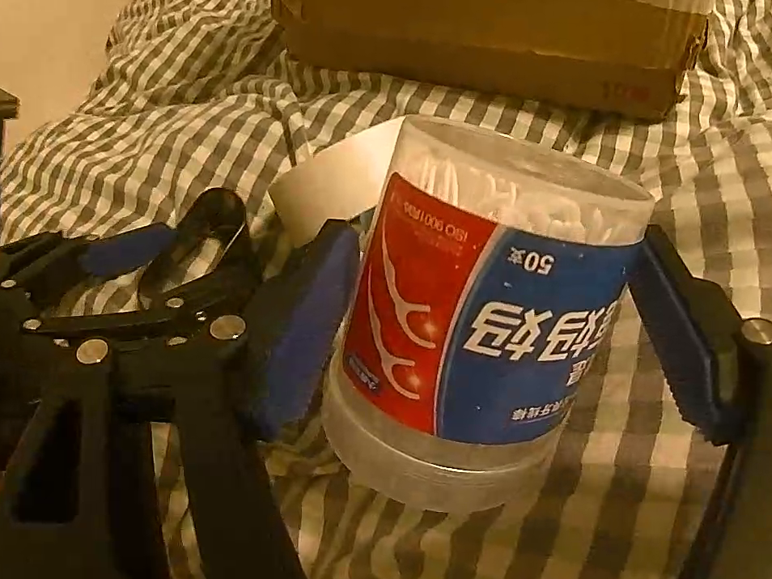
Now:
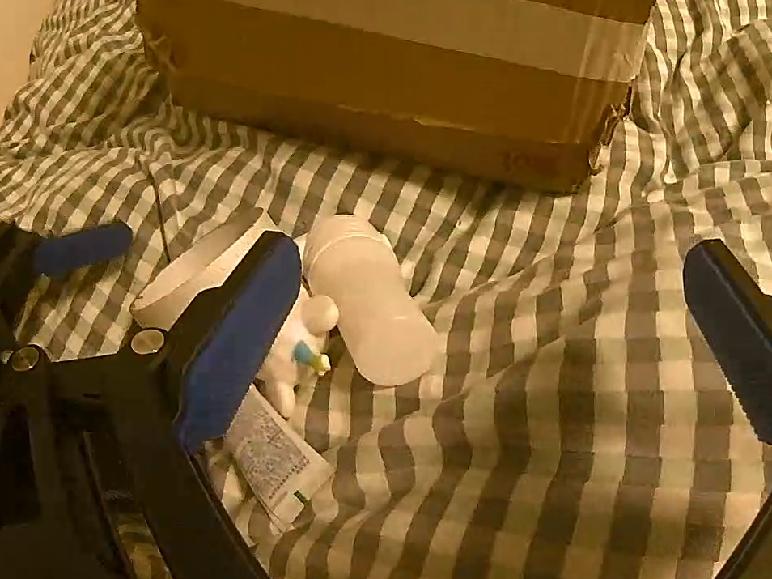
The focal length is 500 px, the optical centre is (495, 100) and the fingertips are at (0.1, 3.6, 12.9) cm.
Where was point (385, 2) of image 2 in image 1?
out of view
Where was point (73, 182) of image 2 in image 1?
[193, 124]
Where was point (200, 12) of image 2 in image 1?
out of view
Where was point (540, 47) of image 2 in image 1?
out of view
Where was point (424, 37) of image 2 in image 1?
out of view
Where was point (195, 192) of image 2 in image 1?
[322, 125]
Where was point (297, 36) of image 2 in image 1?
out of view
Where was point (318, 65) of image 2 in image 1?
[445, 5]
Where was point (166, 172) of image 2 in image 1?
[294, 107]
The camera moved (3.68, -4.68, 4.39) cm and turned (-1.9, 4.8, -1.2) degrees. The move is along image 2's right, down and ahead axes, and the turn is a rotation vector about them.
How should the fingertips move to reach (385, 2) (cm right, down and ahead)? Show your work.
Same point in image 1: out of view, so can't triangulate
Depth ~ 20.9 cm
Right of the camera = (x - centre x) * depth / focal length = (385 - 495) * 20.9 / 500 = -4.6 cm
Down from the camera = (y - centre y) * depth / focal length = (2 - 100) * 20.9 / 500 = -4.1 cm
From the fingertips = (right, down, depth) - fingertips = (-4.6, -4.1, 20.9) - (0.1, 3.6, 12.9) = (-4.7, -7.7, 8.0) cm
Between the fingers? no
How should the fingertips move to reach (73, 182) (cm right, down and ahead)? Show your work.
Same point in image 1: (193, 124)
Lens distortion: too large to triangulate
Depth ~ 21.6 cm
Right of the camera ~ -25.2 cm
Down from the camera ~ 4.9 cm
From the fingertips = (right, down, depth) - fingertips = (-25.2, 4.9, 21.6) - (0.1, 3.6, 12.9) = (-25.3, 1.3, 8.7) cm
Between the fingers? no
